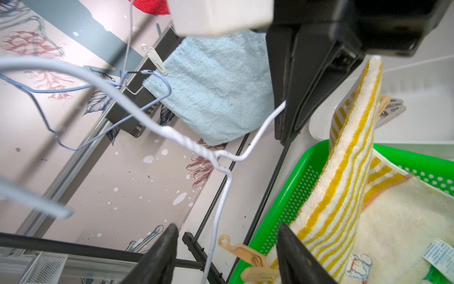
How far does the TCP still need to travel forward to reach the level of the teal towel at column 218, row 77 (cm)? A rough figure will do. 37
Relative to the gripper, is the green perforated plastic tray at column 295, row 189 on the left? no
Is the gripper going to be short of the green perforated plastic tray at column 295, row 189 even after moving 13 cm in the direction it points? yes
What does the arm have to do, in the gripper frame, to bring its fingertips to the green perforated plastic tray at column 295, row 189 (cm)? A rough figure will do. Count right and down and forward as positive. [14, 14, 18]
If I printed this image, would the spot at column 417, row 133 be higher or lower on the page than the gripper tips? higher
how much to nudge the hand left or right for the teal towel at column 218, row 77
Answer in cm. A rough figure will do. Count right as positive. -2
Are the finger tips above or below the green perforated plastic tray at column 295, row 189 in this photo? below
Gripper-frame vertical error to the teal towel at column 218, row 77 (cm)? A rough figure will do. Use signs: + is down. -3
